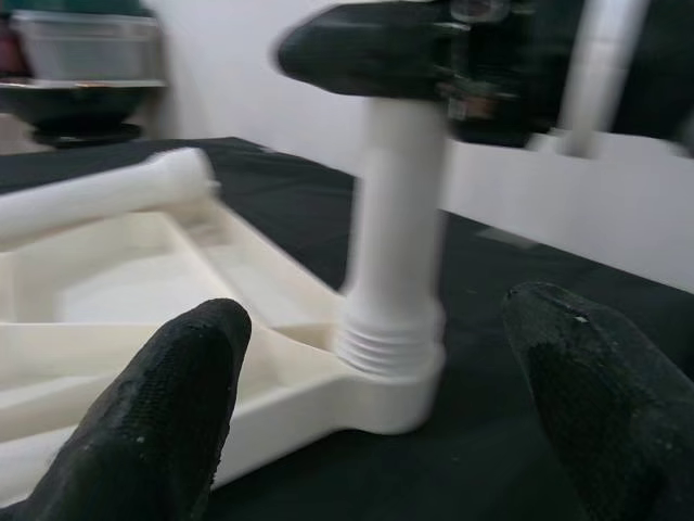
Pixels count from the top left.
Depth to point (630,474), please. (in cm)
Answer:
6.1
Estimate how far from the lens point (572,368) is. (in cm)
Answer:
7.3
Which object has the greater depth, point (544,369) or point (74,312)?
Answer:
point (74,312)
